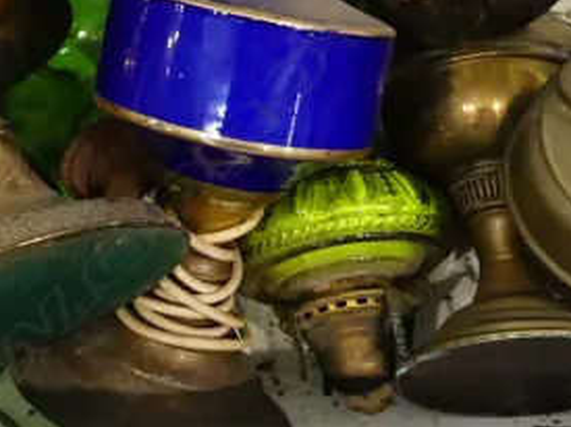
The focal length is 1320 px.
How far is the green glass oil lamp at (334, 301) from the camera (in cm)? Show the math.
Opposite edges: (408, 173), (326, 388)
Physical size ≈ 11.7 cm
Apparent size = sqrt((408 - 326)^2 + (388 - 173)^2) = 230 px
Depth = focal length * physical size / apparent size = 1320 * 11.7 / 230 = 67.1 cm
